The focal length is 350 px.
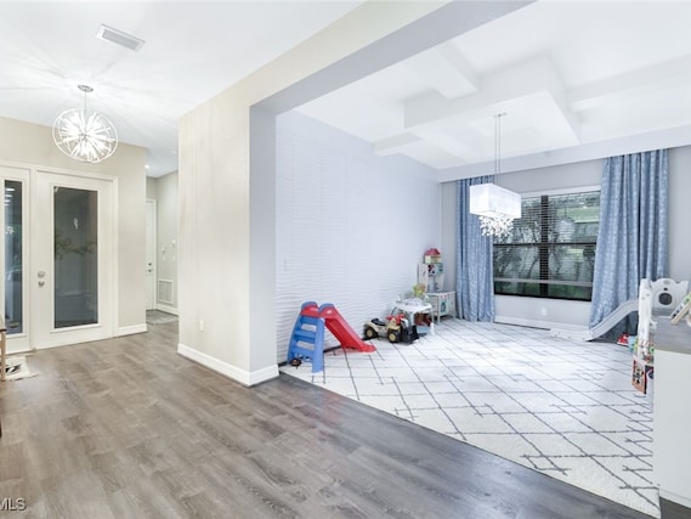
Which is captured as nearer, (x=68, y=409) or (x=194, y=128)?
(x=68, y=409)

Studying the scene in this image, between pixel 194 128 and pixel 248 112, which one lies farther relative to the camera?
pixel 194 128

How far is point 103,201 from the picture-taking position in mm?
4855

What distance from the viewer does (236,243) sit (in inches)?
134

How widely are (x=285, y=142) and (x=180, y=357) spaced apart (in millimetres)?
2820

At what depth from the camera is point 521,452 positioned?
226 cm

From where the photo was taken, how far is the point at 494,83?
3.43m

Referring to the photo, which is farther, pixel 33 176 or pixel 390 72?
pixel 33 176

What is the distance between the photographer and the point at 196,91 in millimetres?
3509

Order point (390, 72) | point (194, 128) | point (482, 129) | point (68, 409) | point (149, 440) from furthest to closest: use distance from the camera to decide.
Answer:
point (482, 129)
point (194, 128)
point (390, 72)
point (68, 409)
point (149, 440)

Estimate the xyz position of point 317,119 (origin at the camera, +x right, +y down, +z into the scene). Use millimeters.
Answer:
(-362, -1764, 4402)

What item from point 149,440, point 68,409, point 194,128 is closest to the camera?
point 149,440

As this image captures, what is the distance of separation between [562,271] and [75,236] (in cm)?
746

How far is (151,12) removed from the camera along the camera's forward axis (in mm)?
2320

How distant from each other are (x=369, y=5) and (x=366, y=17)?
0.07 metres

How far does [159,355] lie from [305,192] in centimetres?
264

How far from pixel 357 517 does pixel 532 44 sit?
3522 millimetres

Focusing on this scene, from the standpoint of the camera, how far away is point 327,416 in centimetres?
270

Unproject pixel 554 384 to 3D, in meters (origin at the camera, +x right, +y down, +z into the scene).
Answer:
(2.00, 1.20, 3.46)

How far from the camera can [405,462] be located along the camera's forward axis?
2.12 meters

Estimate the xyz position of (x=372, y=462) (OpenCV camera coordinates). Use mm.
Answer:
(156, 1220, 2115)

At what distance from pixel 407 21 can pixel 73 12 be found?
2226mm

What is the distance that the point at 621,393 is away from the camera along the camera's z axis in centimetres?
329
